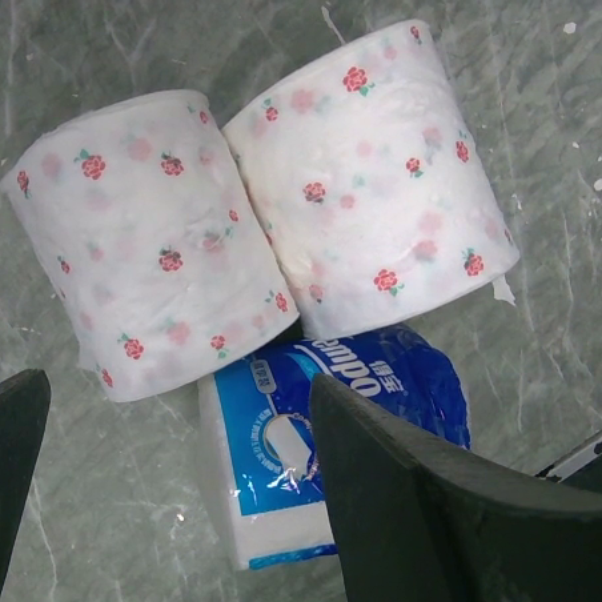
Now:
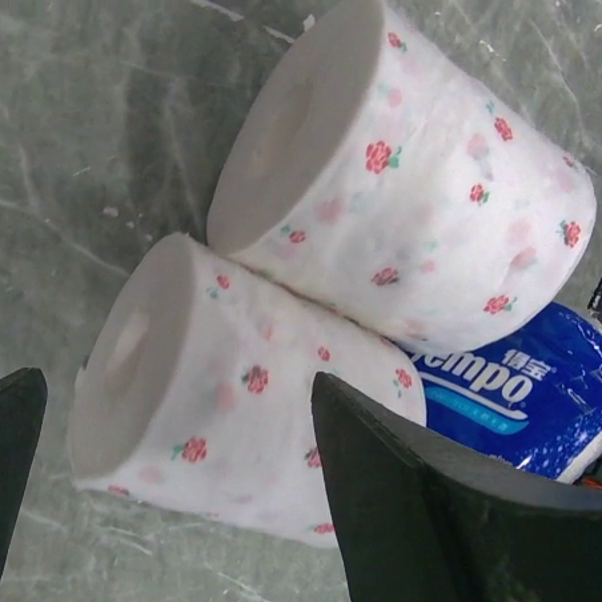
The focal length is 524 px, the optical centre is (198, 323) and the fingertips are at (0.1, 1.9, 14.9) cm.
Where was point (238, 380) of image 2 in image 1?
[159, 151]
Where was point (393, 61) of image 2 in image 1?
[404, 36]
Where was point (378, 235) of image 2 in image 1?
[327, 146]
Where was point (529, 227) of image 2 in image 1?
[441, 226]
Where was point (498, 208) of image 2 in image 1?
[424, 191]
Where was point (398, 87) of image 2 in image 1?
[397, 50]
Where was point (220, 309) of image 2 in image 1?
[186, 116]
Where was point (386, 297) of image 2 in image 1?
[307, 219]
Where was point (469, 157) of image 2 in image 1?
[421, 136]
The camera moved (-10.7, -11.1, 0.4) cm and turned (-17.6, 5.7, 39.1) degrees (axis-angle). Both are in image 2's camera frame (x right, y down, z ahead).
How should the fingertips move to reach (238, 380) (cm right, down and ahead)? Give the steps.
In image 1: (159, 151)
Lens distortion: small
With the camera's turn undone = (159, 151) rotated by (17.6, -5.7, -39.1) degrees = (-78, 51)
Shift in y = 51 - 380 = -329 px
Pixels from centre = 51 - 323 = -272 px
Depth = (focal length × move down - pixels from centre × move ahead) / shift = (524 × (-11.1) - (-272) × 0.4) / (-329) = (-5816.4 - (-108.8)) / (-329) = -5707.6 / (-329) = 17.3 cm
Right of the camera = (x - centre x) × depth / focal length = (238 - 198) × 17.3 / 524 = 1.3 cm
Down from the camera = (y - centre y) × depth / focal length = (380 - 323) × 17.3 / 524 = 1.9 cm
From the fingertips = (right, down, depth) - fingertips = (1.3, 1.9, 17.3) - (0.1, 1.9, 14.9) = (1.2, 0.0, 2.4) cm
Between the fingers? no
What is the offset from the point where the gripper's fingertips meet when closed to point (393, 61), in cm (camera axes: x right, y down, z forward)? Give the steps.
In image 1: (404, 36)
Lens distortion: small
With the camera's turn undone = (404, 36) rotated by (17.6, -5.7, -39.1) degrees = (51, -283)
Shift in y = -283 - 61 = -344 px
Pixels from centre = -283 - 323 = -606 px
Depth = (focal length × move down - pixels from centre × move ahead) / shift = (524 × (-11.1) - (-606) × 0.4) / (-344) = (-5816.4 - (-242.4)) / (-344) = -5574 / (-344) = 16.2 cm
Right of the camera = (x - centre x) × depth / focal length = (393 - 198) × 16.2 / 524 = 6.0 cm
Down from the camera = (y - centre y) × depth / focal length = (61 - 323) × 16.2 / 524 = -8.1 cm
From the fingertips = (right, down, depth) - fingertips = (6.0, -8.1, 16.2) - (0.1, 1.9, 14.9) = (5.9, -10.0, 1.3) cm
Between the fingers? no
